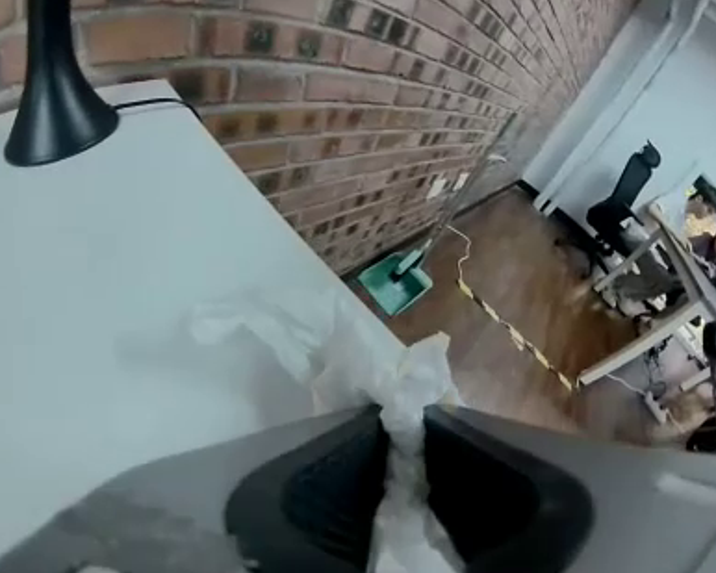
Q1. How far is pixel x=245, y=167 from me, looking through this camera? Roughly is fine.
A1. 44 centimeters, roughly.

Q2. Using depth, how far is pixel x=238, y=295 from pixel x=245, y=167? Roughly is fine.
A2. roughly 39 centimeters

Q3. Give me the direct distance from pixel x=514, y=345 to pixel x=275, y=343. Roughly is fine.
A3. Best guess: 139 centimeters.

